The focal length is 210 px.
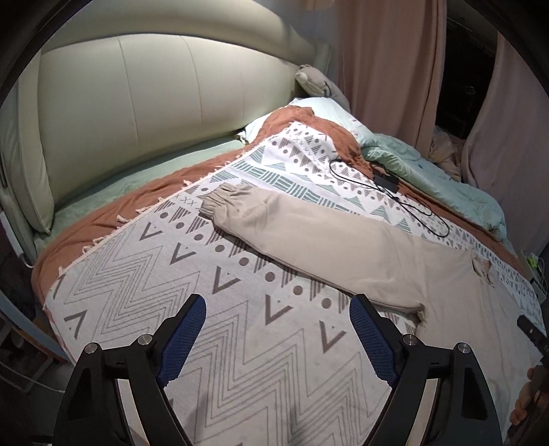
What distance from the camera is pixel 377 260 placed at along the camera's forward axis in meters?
0.380

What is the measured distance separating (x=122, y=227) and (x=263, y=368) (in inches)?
12.74

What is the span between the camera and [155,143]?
0.474m

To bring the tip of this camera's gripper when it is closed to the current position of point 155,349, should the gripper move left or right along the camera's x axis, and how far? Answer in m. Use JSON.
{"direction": "left", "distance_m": 0.046}

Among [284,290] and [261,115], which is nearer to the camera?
[284,290]

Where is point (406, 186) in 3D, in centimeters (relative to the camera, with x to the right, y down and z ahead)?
(56.7, -22.6, 77.1)

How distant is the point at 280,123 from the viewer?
2.308 ft

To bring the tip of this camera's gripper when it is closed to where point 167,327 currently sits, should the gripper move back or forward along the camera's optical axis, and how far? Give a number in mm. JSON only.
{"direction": "back", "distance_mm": 55}

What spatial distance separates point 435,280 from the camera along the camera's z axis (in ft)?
1.196

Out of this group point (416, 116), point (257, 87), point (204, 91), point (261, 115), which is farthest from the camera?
point (416, 116)

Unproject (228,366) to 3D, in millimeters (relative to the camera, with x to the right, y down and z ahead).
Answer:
(-53, 143, 200)

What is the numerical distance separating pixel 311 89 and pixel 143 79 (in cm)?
87.2

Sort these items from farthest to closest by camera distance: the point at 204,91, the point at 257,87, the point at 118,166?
the point at 257,87 > the point at 204,91 > the point at 118,166

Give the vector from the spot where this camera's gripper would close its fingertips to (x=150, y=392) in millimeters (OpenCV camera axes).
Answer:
(-39, 13, -87)

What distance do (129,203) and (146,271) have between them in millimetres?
192

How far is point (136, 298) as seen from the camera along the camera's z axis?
228 millimetres

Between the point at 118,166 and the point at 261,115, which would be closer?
the point at 118,166

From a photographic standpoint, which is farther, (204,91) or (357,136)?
(357,136)

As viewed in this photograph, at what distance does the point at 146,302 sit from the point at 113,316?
0.053 meters

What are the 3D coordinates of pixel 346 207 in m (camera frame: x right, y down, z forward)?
(0.184, -0.080, 0.522)

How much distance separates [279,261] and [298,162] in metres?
0.428

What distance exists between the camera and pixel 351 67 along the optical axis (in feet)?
3.549

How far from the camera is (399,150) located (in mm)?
1033

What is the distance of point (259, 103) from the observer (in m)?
0.780

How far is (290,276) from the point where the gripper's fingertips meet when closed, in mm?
189

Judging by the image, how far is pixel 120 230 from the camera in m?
0.300

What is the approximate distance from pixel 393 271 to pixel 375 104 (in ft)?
4.510
